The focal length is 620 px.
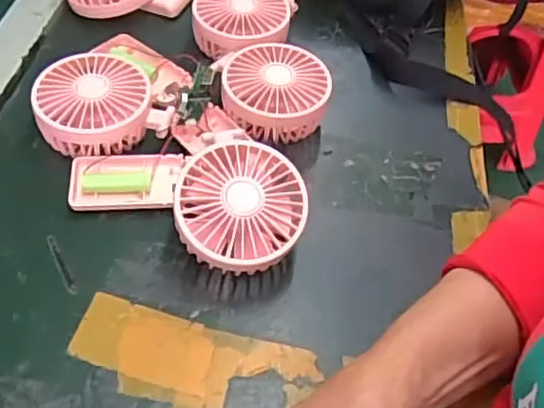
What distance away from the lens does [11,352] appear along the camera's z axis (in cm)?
38.5

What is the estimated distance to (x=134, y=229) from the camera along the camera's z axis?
0.445 m

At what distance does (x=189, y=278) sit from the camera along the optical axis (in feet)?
1.396

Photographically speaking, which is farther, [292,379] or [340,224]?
[340,224]

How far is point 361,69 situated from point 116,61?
0.734 feet

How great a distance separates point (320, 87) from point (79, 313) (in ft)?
0.813

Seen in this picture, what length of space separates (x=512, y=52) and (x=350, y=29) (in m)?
1.022

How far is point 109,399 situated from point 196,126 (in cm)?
21.5

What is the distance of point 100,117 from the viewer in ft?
1.533

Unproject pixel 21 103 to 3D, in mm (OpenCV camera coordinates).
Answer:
(-203, -82, 494)

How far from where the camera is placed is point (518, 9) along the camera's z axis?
1.142 meters

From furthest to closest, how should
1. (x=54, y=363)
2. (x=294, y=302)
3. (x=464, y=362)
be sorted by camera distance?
1. (x=294, y=302)
2. (x=54, y=363)
3. (x=464, y=362)

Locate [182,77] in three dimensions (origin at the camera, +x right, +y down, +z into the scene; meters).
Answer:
(-0.078, -0.110, 0.528)

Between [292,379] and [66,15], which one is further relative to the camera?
[66,15]

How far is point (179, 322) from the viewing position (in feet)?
1.331

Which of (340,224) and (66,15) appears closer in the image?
(340,224)

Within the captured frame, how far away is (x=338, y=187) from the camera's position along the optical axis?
0.486 meters

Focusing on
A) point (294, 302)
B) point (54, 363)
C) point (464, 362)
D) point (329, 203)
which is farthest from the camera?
point (329, 203)

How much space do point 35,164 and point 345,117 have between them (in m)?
0.255

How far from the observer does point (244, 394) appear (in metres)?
0.385

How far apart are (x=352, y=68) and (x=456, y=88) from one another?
95 mm

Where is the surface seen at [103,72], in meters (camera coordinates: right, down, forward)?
(-0.134, -0.105, 0.483)

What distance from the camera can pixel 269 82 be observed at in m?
0.491
